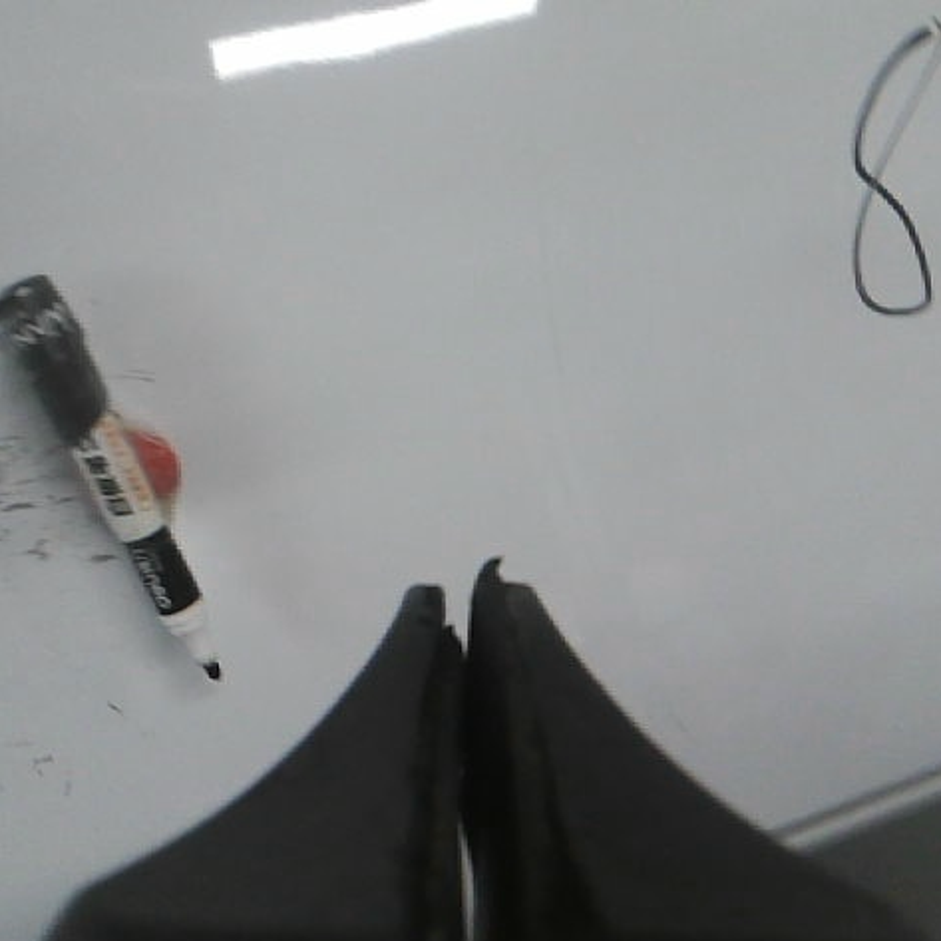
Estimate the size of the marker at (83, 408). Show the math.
Physical size: about 12.1 cm
Endpoints: (15, 286), (206, 628)
Size in pixels = sqrt((206 - 15)^2 + (628 - 286)^2) = 392 px
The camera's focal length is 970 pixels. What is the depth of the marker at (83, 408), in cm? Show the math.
Distance = focal length * physical size / size in pixels = 970 * 12.1 / 392 = 29.9 cm
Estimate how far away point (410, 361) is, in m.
0.337
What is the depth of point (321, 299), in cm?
32.2
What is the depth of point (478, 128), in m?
0.319
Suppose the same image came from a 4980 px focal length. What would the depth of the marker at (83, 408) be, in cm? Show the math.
Distance = focal length * physical size / size in pixels = 4980 * 12.1 / 392 = 153.7 cm
